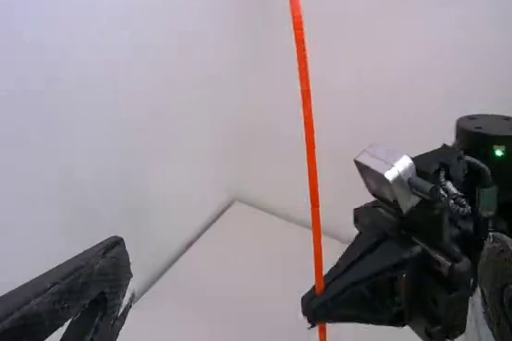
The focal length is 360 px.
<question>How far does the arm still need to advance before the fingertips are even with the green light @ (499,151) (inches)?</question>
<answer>6.4 inches</answer>
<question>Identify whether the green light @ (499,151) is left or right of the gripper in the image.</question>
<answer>Right</answer>
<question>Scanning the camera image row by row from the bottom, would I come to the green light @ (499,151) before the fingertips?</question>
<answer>No</answer>
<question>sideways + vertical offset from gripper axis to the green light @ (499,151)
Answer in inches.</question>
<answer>Right by 5.8 inches / down by 2.6 inches</answer>
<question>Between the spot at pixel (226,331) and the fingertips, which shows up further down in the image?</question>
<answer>The spot at pixel (226,331)</answer>
